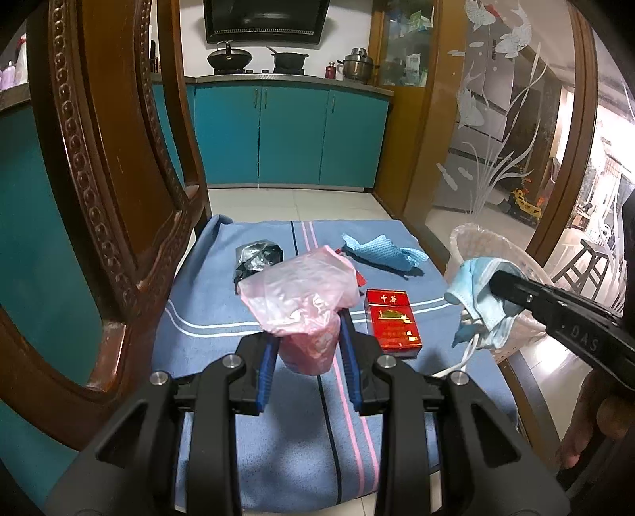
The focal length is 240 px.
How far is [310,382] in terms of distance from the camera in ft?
0.73

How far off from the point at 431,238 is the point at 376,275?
92.3cm

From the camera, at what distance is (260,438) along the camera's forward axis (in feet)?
0.56

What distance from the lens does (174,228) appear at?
25.8cm

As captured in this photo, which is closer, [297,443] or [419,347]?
[297,443]

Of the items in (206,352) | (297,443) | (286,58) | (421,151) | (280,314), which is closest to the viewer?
(280,314)

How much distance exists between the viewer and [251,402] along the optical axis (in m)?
0.06

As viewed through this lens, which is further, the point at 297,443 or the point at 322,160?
the point at 322,160

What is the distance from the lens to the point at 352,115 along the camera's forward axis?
4.568ft

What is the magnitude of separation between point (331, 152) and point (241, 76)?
30.88 inches

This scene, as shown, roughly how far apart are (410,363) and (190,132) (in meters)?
0.44

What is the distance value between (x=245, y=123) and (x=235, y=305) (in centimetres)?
139.8

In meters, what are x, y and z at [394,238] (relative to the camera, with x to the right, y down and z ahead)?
(0.168, -0.034, 0.450)

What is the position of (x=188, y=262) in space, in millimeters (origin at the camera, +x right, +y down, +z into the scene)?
(-161, 9, 303)

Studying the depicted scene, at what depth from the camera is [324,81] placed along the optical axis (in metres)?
1.22

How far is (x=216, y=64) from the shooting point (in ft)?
3.85

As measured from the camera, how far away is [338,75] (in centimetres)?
158.4
